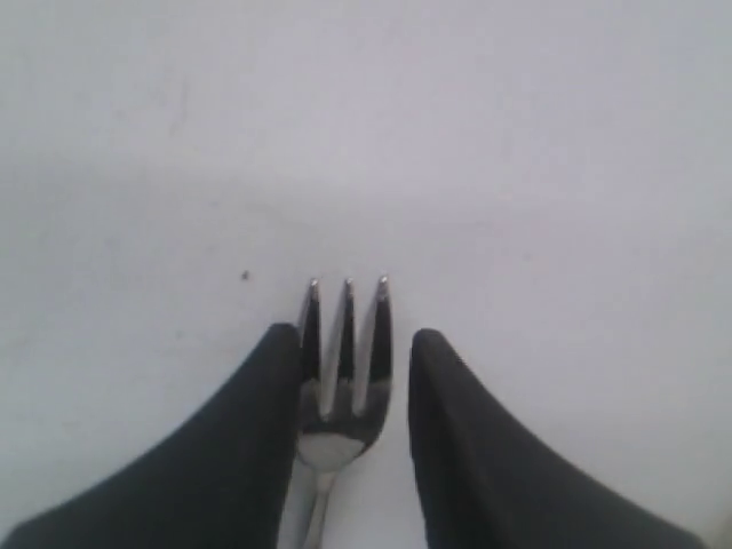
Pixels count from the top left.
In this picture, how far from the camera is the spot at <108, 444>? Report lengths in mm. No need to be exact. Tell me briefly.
Approximately 135 millimeters.

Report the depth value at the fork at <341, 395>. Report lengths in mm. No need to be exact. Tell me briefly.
That's 134 millimeters.

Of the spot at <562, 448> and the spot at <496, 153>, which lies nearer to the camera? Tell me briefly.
That would be the spot at <496, 153>.

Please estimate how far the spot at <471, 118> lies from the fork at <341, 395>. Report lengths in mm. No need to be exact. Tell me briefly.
Straight line: 71 millimeters.

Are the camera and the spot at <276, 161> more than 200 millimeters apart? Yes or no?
no

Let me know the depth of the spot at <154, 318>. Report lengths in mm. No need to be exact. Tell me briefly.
Depth: 126 millimeters.

